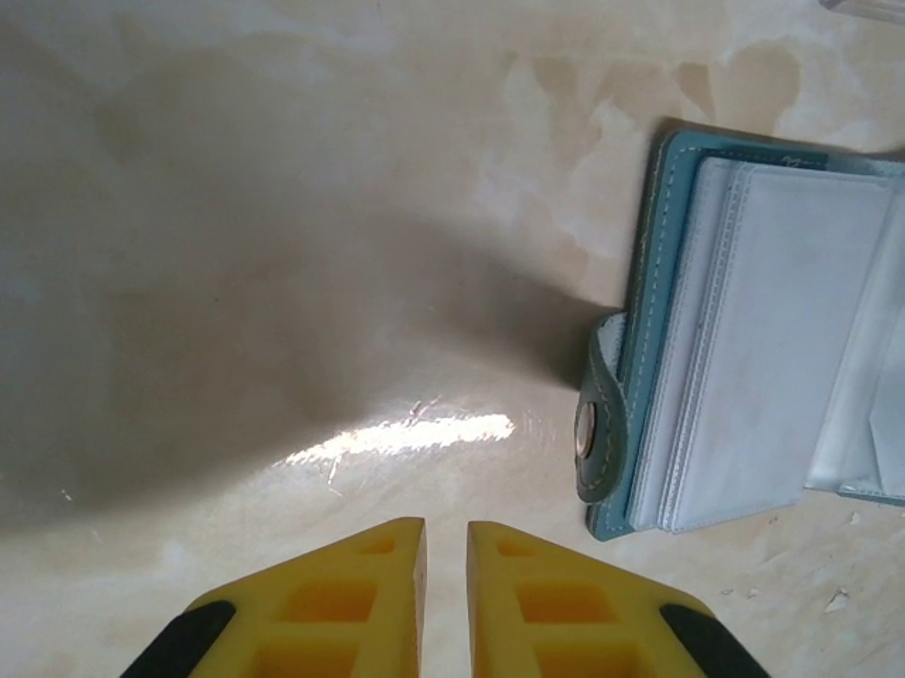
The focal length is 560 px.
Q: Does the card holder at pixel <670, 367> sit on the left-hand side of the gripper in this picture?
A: no
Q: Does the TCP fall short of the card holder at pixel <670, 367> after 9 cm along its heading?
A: no
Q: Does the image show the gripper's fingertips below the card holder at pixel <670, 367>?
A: yes
